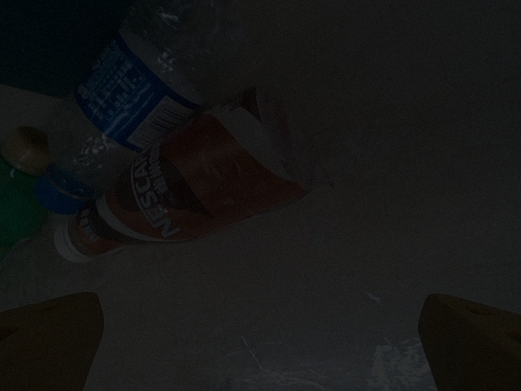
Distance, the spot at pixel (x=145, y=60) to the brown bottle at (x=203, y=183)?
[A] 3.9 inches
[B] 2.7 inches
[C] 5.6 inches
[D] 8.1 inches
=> B
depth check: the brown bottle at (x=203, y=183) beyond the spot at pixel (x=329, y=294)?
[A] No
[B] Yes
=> A
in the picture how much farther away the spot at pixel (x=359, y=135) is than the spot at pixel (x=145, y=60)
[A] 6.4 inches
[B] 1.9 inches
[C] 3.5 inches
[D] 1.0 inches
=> D
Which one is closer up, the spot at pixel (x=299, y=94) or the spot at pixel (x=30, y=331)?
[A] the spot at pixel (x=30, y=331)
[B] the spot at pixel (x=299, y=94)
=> A
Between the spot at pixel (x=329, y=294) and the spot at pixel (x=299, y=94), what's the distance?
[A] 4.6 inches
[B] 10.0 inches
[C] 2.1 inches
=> A
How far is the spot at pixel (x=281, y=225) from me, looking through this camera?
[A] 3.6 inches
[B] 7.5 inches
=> B
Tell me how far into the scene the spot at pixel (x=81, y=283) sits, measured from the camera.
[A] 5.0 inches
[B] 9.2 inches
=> B
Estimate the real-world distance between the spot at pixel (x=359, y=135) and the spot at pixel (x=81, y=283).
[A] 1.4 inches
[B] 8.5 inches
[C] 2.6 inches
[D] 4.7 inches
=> B
